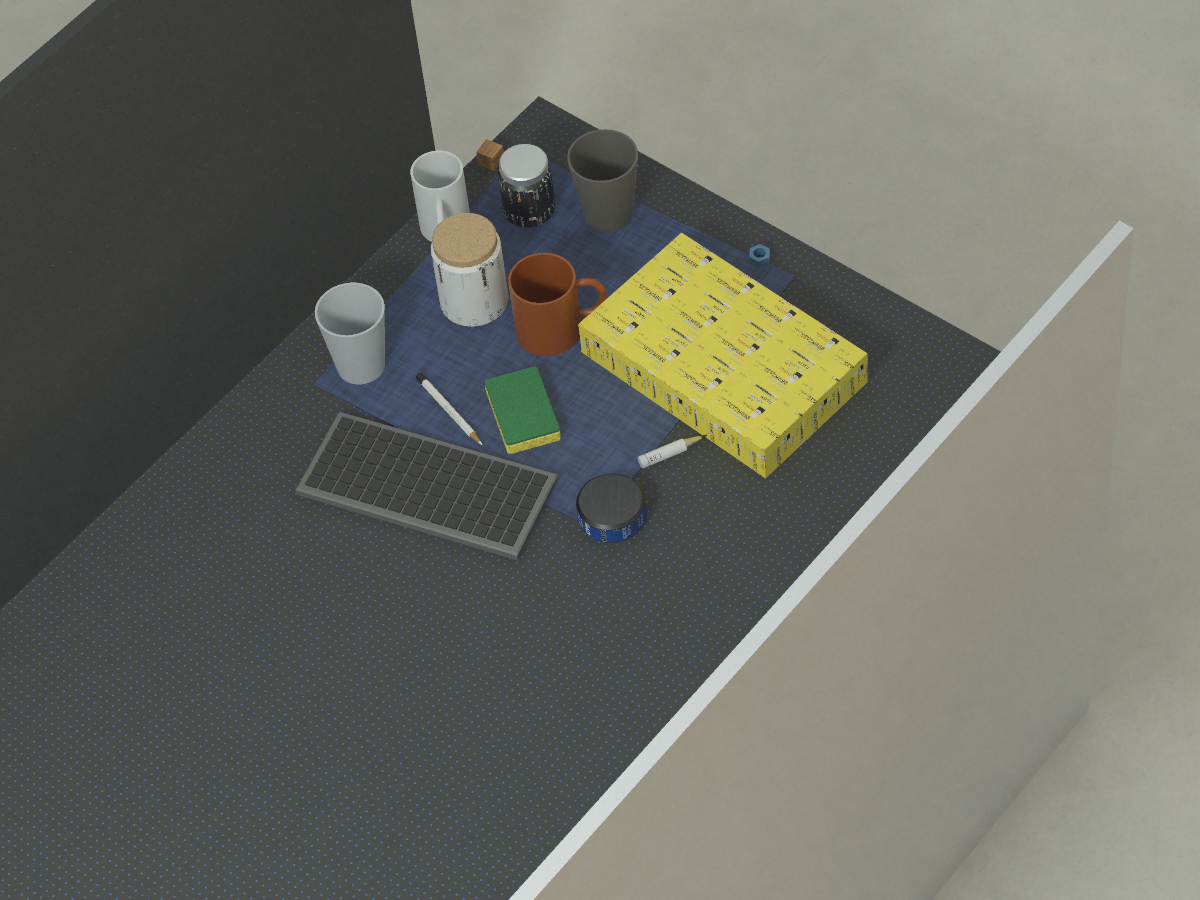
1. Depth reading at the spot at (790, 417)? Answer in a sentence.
The camera sees the spot at (790, 417) at a depth of 401 cm.
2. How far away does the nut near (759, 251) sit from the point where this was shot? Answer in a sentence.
In camera coordinates, the nut near (759, 251) has a depth of 424 cm.
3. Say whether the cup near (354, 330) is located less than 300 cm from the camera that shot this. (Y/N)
N.
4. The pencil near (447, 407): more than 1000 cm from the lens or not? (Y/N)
N.
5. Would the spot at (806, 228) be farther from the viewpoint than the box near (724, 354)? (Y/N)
Y.
